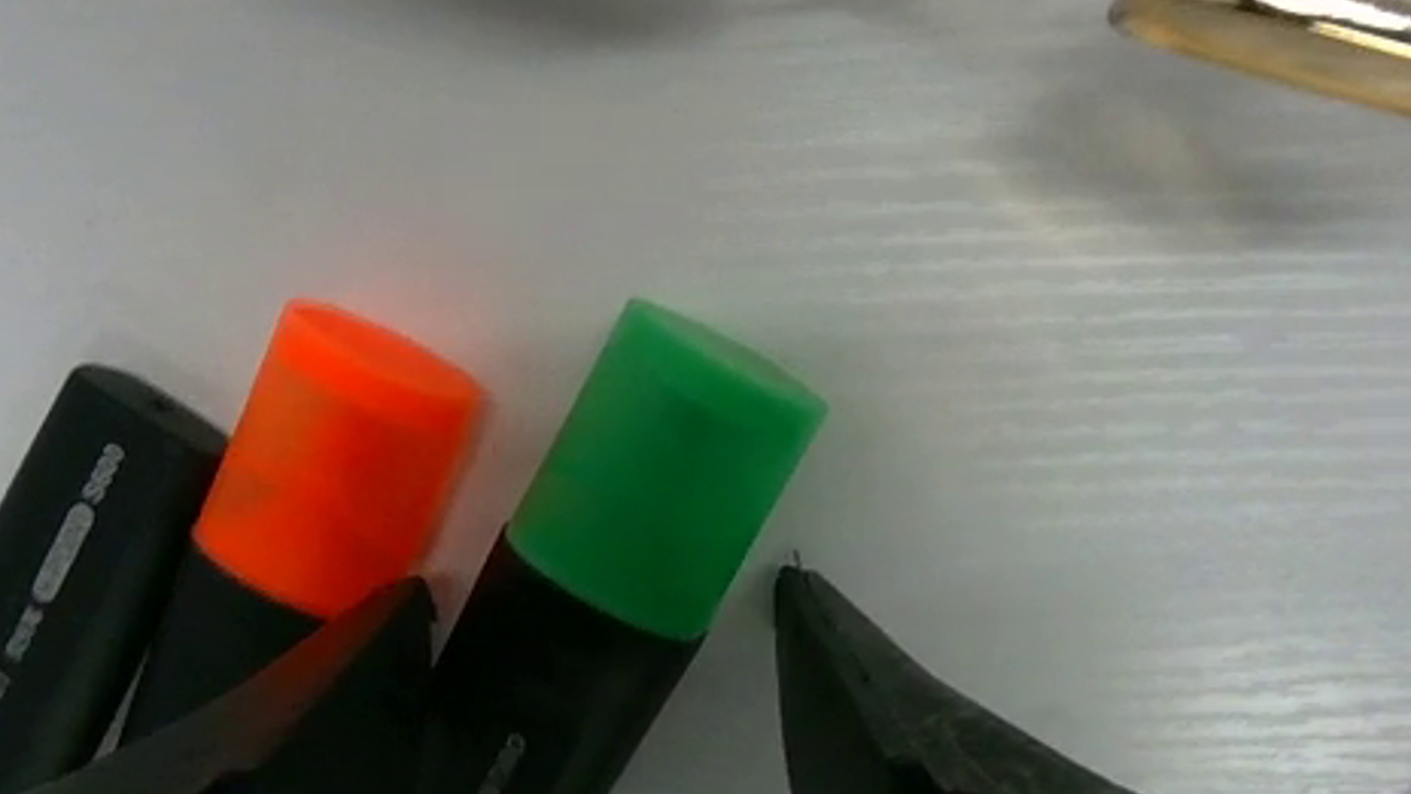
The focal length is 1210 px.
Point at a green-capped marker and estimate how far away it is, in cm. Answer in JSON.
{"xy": [682, 436], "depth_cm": 13.0}
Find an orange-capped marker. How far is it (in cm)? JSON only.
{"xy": [351, 442], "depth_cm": 14.1}
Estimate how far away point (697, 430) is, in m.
0.13
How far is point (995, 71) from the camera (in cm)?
13.5
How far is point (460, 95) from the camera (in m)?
0.14
